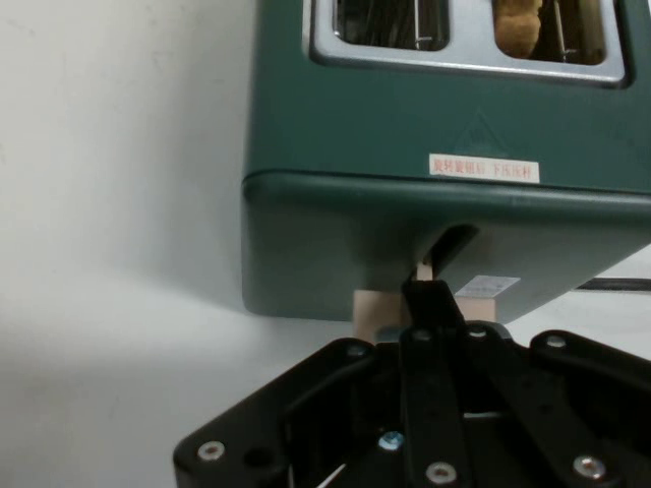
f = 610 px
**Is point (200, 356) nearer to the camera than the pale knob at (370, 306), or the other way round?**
pale knob at (370, 306)

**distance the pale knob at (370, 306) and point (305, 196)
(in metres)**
0.059

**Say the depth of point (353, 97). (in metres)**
0.169

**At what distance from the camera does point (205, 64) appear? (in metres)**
0.352

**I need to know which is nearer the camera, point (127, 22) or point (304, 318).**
point (304, 318)

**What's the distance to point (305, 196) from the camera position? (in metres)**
0.163

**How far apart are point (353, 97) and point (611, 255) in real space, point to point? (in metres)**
0.097

